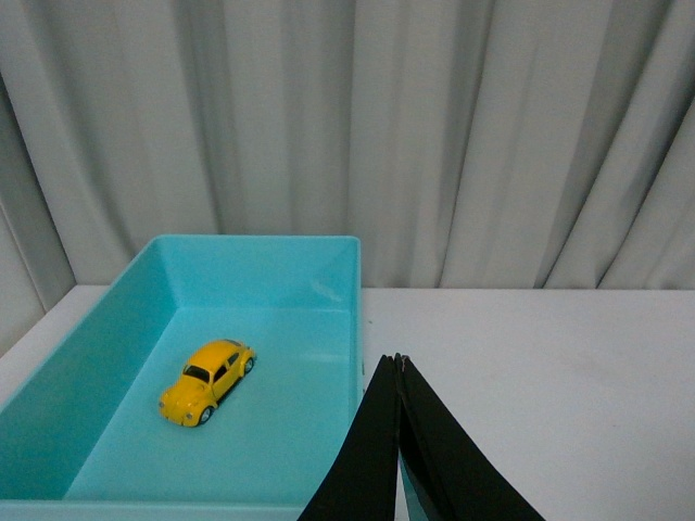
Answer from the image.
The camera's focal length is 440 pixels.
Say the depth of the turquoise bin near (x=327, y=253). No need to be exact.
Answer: 20 inches.
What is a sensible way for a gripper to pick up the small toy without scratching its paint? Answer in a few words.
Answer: Grip its sides gently
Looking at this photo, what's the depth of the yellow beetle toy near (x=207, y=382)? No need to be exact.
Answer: 16 inches.
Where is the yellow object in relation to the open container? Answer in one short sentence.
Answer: The yellow toy car is in the turquoise bin.
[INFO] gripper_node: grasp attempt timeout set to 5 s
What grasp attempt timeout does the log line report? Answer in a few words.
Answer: 5 s
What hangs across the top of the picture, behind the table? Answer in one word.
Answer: Curtain
